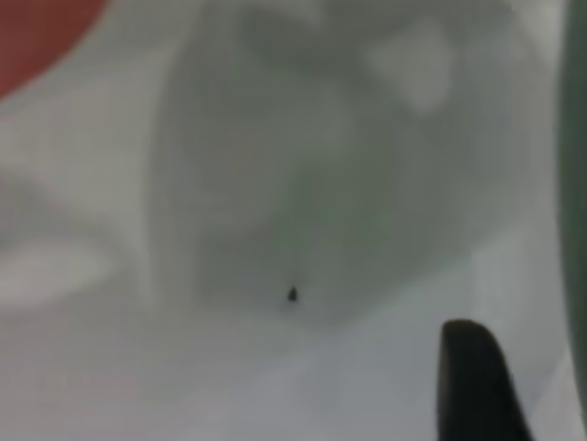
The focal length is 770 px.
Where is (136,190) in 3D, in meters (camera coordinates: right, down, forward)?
(-0.049, -0.009, 0.242)

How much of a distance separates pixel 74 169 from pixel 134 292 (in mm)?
41

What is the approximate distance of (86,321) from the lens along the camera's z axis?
233 mm

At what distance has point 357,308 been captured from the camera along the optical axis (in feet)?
0.92

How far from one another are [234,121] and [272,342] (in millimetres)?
76

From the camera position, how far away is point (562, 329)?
33.3cm

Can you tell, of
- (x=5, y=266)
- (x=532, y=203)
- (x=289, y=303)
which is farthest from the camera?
(x=532, y=203)

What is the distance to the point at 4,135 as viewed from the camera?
22.3 cm

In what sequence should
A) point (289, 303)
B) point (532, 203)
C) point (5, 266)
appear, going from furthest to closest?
point (532, 203)
point (289, 303)
point (5, 266)

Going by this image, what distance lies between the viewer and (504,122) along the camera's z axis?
323 millimetres

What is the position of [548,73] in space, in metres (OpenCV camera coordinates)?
(0.112, -0.065, 0.336)

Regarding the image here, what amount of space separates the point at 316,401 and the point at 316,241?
5.6cm

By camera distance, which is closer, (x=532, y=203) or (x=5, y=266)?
(x=5, y=266)

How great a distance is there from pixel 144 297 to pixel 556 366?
186 mm

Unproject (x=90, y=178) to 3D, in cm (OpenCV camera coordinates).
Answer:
(-6.1, -1.3, 23.5)

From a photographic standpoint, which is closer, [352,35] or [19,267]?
[19,267]

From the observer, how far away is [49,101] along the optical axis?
0.754 ft

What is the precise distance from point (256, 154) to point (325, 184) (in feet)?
0.10

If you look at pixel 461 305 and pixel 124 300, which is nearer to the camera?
pixel 124 300

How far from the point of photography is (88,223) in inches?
9.21

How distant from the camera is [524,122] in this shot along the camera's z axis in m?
0.33

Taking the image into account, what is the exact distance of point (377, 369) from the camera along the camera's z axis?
11.17 inches

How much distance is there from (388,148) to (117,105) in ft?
0.34
